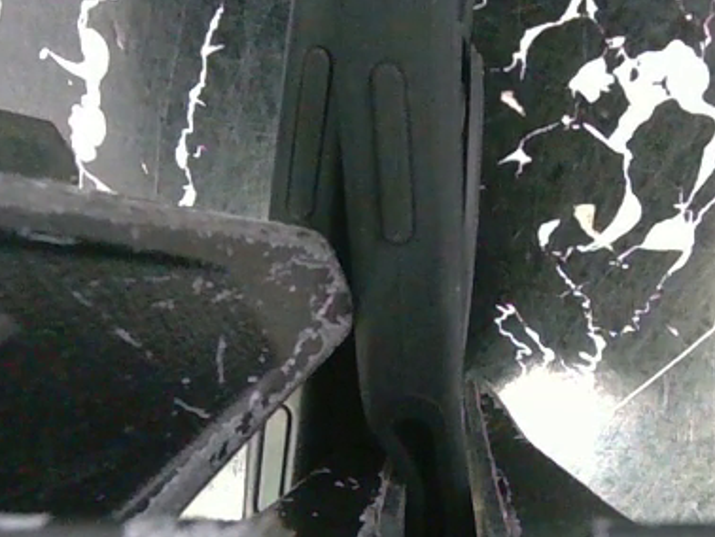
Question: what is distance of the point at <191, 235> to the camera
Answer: 6.5 cm.

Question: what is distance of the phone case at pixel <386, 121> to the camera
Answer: 7.3 cm.

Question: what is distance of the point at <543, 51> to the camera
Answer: 13.7 cm.

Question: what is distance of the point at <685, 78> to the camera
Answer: 13.0 cm.

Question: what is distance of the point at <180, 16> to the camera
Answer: 15.8 cm.

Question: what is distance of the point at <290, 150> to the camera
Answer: 7.9 cm.

